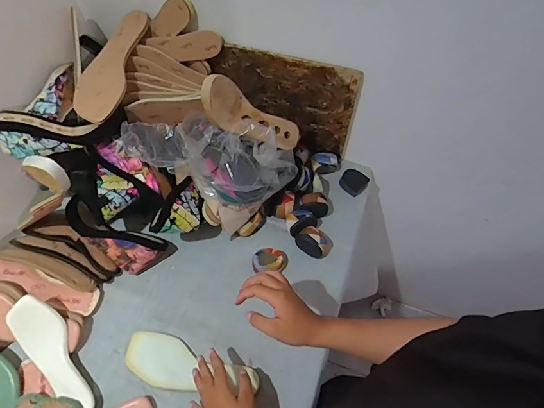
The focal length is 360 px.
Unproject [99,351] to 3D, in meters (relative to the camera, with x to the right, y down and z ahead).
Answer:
(-0.319, 0.272, 0.664)

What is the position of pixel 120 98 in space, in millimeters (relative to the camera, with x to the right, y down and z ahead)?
(-282, -197, 671)

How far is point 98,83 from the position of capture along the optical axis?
2.200 feet

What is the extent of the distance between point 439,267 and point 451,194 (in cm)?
35.5

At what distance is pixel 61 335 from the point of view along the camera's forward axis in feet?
2.093

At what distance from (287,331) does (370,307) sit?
1078 millimetres

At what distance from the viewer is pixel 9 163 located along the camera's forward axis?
746mm

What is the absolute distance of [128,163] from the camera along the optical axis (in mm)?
704

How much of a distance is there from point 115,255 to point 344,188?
20.18 inches

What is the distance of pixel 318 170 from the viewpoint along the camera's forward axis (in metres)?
0.849

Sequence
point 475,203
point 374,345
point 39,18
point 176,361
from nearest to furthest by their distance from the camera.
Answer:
point 374,345 → point 176,361 → point 39,18 → point 475,203

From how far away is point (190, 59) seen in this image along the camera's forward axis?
73.4cm

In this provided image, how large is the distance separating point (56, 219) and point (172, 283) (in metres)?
0.319

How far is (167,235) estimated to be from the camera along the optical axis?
0.775 m

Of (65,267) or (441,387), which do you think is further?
(65,267)

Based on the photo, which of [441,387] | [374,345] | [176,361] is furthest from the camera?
[176,361]

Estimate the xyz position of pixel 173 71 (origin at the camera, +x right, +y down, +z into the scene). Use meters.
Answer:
(-0.203, -0.274, 0.742)

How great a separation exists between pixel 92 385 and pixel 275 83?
2.167ft

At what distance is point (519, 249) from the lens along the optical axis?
3.126 feet

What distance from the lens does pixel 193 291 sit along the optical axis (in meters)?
0.714

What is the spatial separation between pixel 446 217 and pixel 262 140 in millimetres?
605

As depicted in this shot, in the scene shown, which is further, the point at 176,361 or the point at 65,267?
the point at 65,267

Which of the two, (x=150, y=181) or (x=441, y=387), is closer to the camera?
(x=441, y=387)
